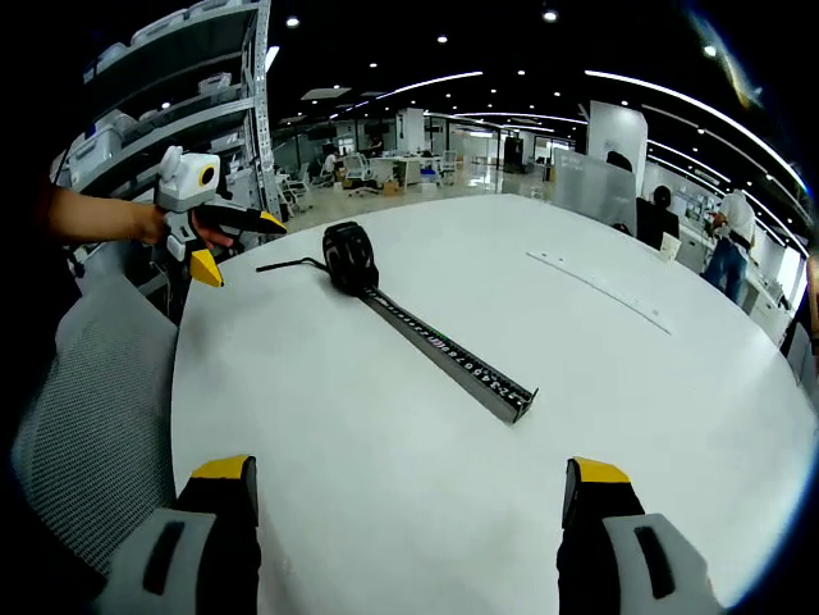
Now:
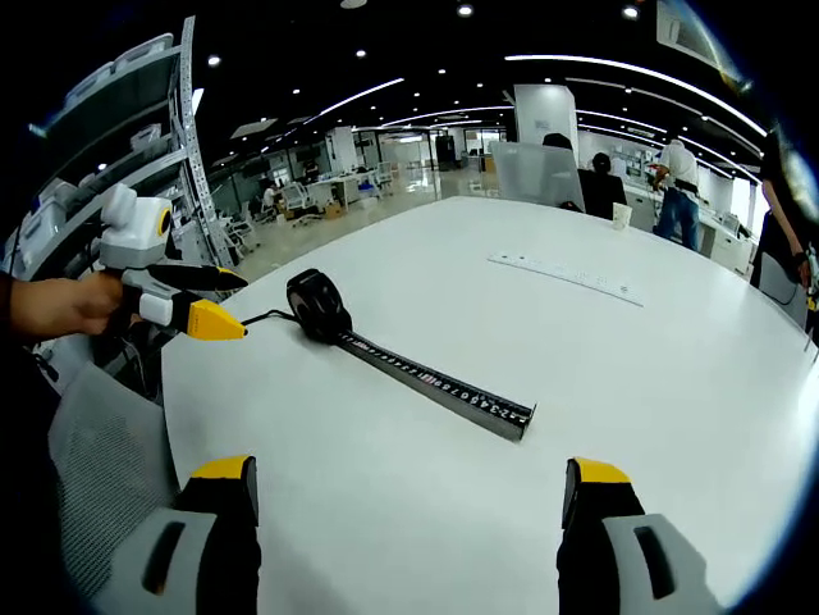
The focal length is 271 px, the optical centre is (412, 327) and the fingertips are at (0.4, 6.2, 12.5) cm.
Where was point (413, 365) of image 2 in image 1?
[426, 328]
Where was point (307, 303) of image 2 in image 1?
[339, 251]
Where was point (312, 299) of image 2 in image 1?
[345, 247]
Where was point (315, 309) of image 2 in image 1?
[345, 258]
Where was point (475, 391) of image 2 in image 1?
[480, 364]
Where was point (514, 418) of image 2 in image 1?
[512, 398]
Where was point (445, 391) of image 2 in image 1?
[451, 358]
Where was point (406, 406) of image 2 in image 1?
[411, 367]
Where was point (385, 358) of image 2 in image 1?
[402, 316]
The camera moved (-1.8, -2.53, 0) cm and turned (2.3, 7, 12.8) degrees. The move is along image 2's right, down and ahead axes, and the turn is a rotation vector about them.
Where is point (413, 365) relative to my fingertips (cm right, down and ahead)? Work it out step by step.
Same point in image 1: (426, 328)
Lens distortion: small
Without the rotation = (426, 328) rotated by (-2.3, -7, -12.8) degrees = (394, 339)
Parallax in y = 339 - 365 = -26 px
Pixels from centre = 339 - 327 = 12 px
Depth = (focal length · move down - pixels from centre · move ahead) / parallax = (271 · (-2.53) - 12 · 0) / (-26) = (-685.63 - 0) / (-26) = -685.63 / (-26) = 26.4 cm
Right of the camera = (x - centre x) · depth / focal length = (413 - 412) · 26.4 / 271 = 0.1 cm
Down from the camera = (y - centre y) · depth / focal length = (365 - 327) · 26.4 / 271 = 3.7 cm
From the fingertips = (right, down, depth) - fingertips = (0.1, 3.7, 26.4) - (0.4, 6.2, 12.5) = (-0.3, -2.5, 13.9) cm
Would the fingertips close on that exact spot? no
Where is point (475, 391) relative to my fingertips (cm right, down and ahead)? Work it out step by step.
Same point in image 1: (480, 364)
Lens distortion: small
Without the rotation = (480, 364) rotated by (-2.3, -7, -12.8) degrees = (454, 362)
Parallax in y = 362 - 391 = -29 px
Pixels from centre = 362 - 327 = 35 px
Depth = (focal length · move down - pixels from centre · move ahead) / parallax = (271 · (-2.53) - 35 · 0) / (-29) = (-685.63 - 0) / (-29) = -685.63 / (-29) = 23.6 cm
Right of the camera ≈ 5.7 cm
Down from the camera ≈ 5.8 cm
From the fingertips = (right, down, depth) - fingertips = (5.7, 5.8, 23.6) - (0.4, 6.2, 12.5) = (5.3, -0.4, 11.1) cm
Would the fingertips close on that exact spot? no
